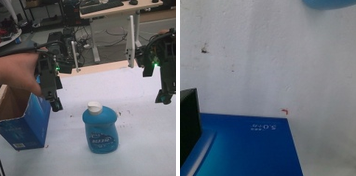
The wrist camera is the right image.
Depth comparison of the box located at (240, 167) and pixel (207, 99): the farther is pixel (207, 99).
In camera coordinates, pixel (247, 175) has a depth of 18.0 cm.
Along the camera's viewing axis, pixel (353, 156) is 32.2 cm out.
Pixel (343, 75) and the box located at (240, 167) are 18.2 cm apart.
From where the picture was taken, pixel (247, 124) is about 26.3 cm away.
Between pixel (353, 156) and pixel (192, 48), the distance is 29.1 cm.
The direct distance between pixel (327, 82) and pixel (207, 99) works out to 16.6 cm.
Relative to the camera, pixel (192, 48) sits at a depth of 25.4 cm.
